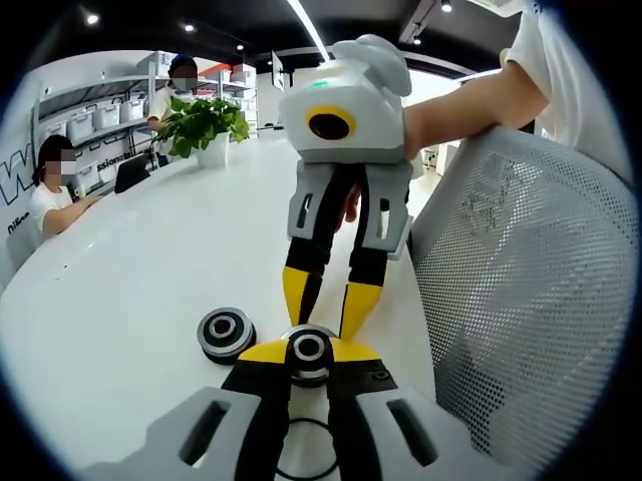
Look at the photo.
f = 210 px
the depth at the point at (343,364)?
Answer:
8.4 centimetres
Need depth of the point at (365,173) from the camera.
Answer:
13.6 centimetres
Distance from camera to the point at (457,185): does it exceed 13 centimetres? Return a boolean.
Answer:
True
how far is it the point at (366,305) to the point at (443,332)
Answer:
9.2 centimetres
